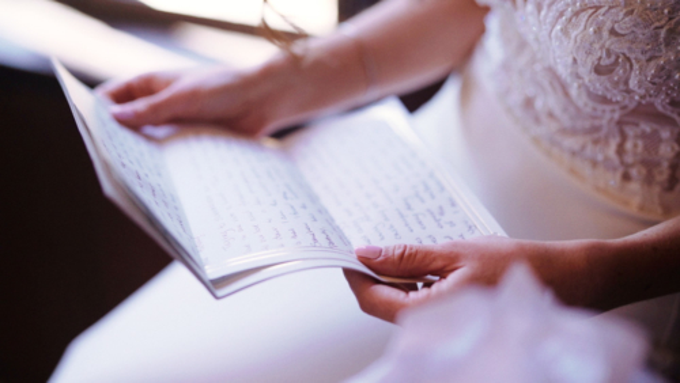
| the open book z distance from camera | 29.2cm |
